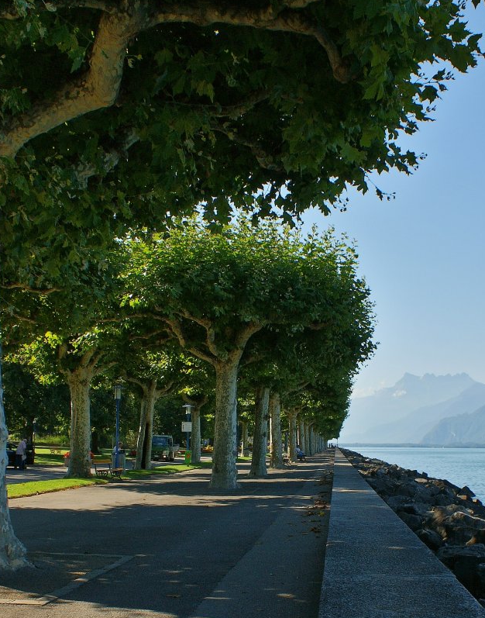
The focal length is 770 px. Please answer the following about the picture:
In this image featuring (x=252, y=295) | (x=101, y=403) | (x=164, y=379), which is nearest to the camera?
(x=252, y=295)

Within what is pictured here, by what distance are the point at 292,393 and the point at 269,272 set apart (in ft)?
96.7

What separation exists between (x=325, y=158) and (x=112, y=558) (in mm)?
6066

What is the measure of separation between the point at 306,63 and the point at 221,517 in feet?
37.6

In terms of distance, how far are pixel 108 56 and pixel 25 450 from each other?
4119cm

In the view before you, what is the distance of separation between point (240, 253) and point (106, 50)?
18514 mm

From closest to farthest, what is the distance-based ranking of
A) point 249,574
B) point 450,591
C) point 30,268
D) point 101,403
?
point 450,591
point 249,574
point 30,268
point 101,403

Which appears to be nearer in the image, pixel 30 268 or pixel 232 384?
pixel 30 268

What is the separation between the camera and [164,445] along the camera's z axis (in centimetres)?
7127

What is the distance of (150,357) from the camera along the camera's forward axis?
37.8m

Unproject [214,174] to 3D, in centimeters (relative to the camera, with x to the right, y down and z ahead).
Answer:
(-40, -194, 1106)

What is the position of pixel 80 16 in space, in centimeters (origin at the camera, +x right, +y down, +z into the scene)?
(-178, -320, 831)

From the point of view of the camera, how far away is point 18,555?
9.12 metres

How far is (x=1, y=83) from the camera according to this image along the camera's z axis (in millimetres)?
8833

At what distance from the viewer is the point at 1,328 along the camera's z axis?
71.0ft

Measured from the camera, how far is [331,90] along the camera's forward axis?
25.3 feet

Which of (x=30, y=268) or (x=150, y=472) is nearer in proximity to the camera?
(x=30, y=268)

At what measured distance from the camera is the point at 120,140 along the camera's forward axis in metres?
10.2

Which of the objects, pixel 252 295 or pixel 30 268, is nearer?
pixel 30 268

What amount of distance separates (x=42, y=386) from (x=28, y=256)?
50.3m

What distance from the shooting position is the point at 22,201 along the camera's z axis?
9.66 meters

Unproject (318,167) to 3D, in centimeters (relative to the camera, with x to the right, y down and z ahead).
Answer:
(92, -172, 926)

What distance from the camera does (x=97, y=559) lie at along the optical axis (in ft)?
34.4
